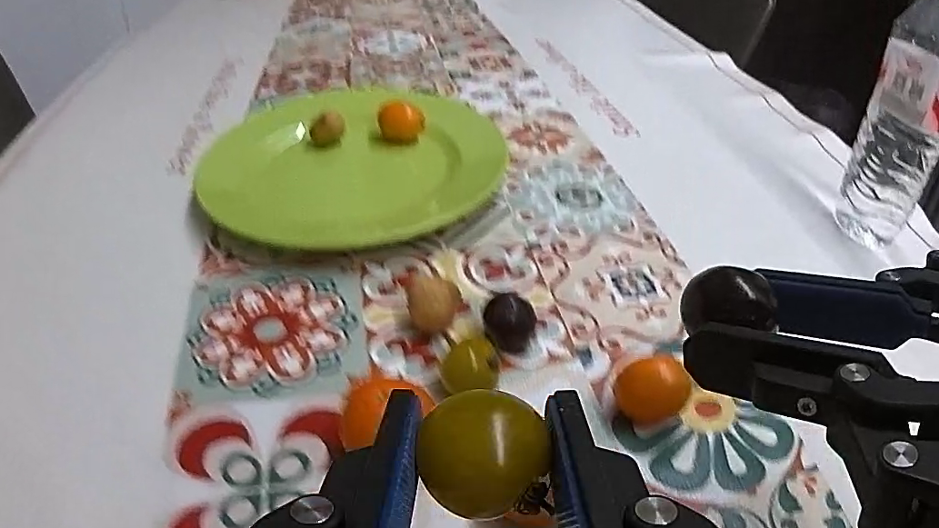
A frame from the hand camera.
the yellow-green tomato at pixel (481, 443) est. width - 1.1 inches
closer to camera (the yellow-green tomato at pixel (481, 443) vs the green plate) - The yellow-green tomato
